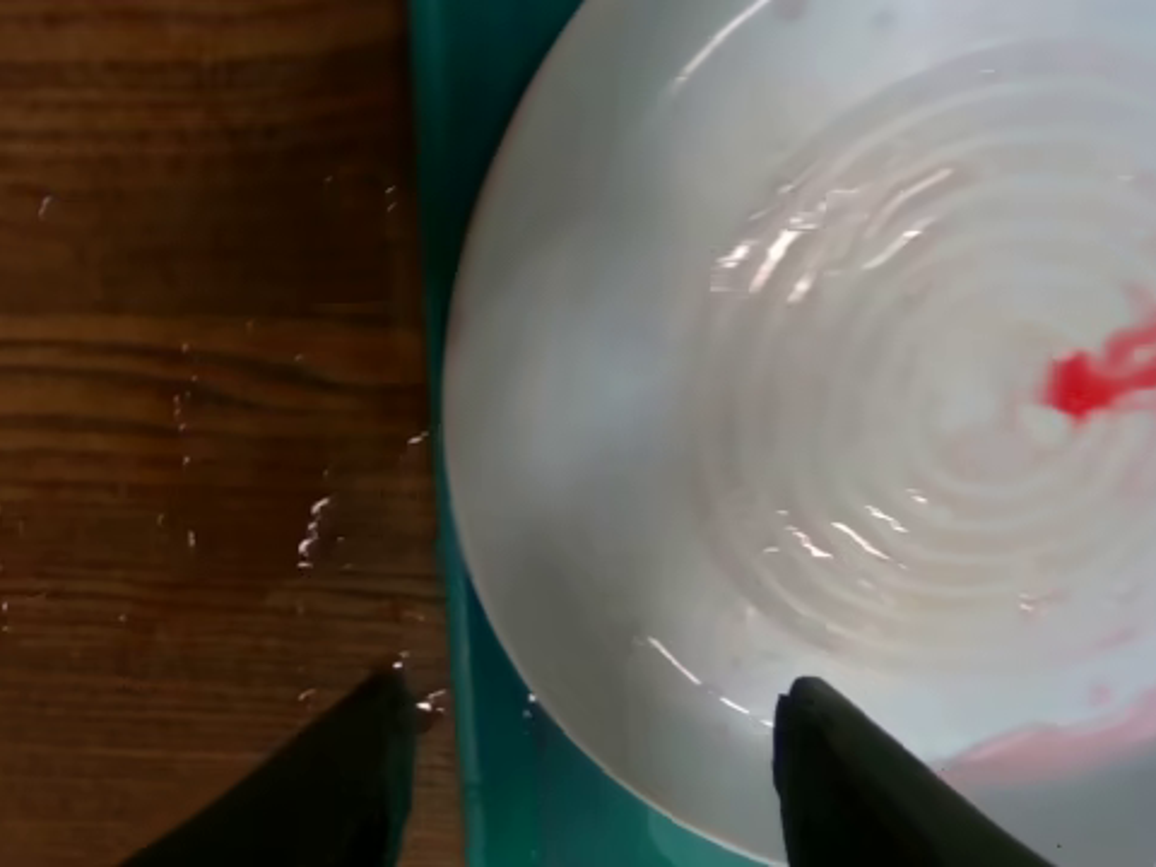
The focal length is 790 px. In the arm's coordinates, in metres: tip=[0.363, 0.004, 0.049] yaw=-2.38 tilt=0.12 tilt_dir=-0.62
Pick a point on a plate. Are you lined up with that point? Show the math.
Plate: at (909, 396)
Spot straight below the gripper: (598, 539)
Error right in the image ≈ 0.052 m
Error up in the image ≈ 0.026 m
Image right, in the arm's axes = (cos(yaw), sin(yaw)) = (cos(-2.38), sin(-2.38)) = (-0.724, -0.690)
Image up, in the arm's axes = (-sin(yaw), cos(yaw)) = (0.690, -0.724)
Move = error right * image right + error up * image up = 0.052 * (-0.724, -0.690) + 0.026 * (0.690, -0.724) = (-0.020, -0.055) m
New position = tip + move = (0.363, 0.004) + (-0.020, -0.055) = (0.343, -0.051) m
Distance to move = sqrt((-0.020)^2 + (-0.055)^2) = 0.059 m
Lined up (within 0.02 m)? 0.059 >= 0.02, so no
